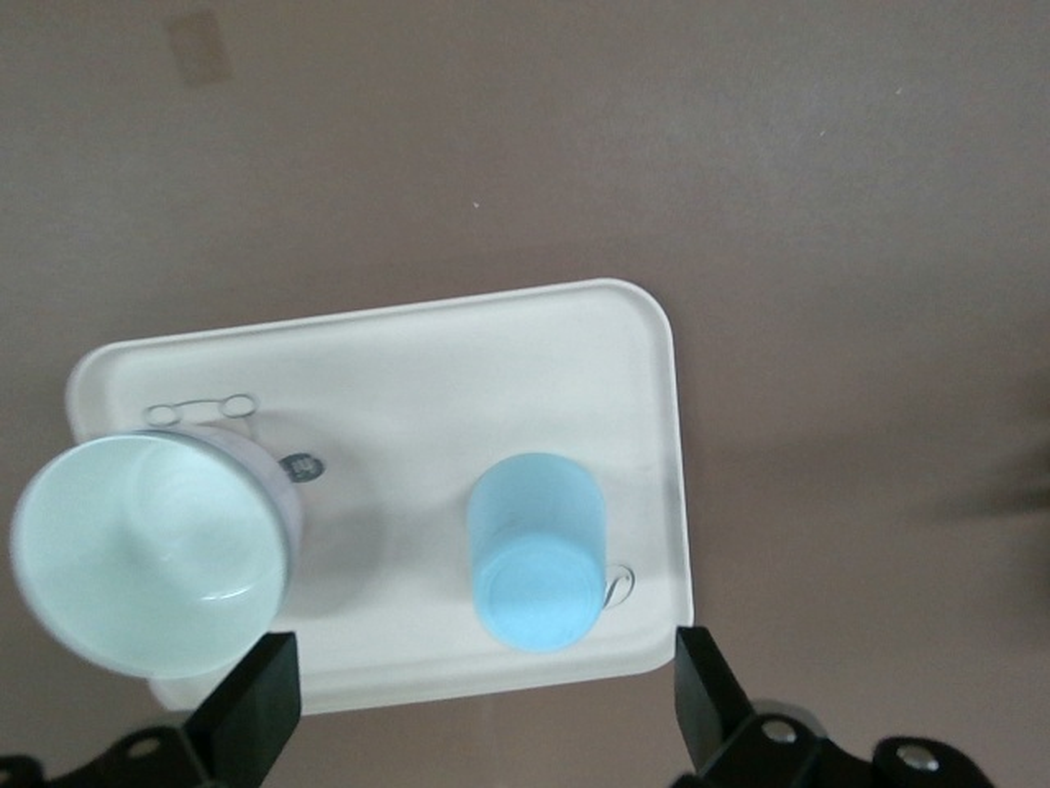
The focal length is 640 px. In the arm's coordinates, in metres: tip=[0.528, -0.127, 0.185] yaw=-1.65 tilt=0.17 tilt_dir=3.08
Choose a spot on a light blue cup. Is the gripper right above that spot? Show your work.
Light blue cup: at (537, 508)
Going straight down, the gripper lands at: (509, 434)
Gap right in the image ≈ 0.013 m
Gap up in the image ≈ -0.018 m
Image right, in the arm's axes = (cos(yaw), sin(yaw)) = (cos(-1.65), sin(-1.65)) = (-0.079, -0.997)
Image up, in the arm's axes = (-sin(yaw), cos(yaw)) = (0.997, -0.079)
Move = gap right * image right + gap up * image up = 0.013 * (-0.079, -0.997) + (-0.018) * (0.997, -0.079) = (-0.019, -0.012) m
Goal = tip + move = (0.528, -0.127) + (-0.019, -0.012) = (0.509, -0.139) m
Length of the move = sqrt((-0.019)^2 + (-0.012)^2) = 0.022 m
Lined up (within 0.02 m)? 0.022 >= 0.02, so no
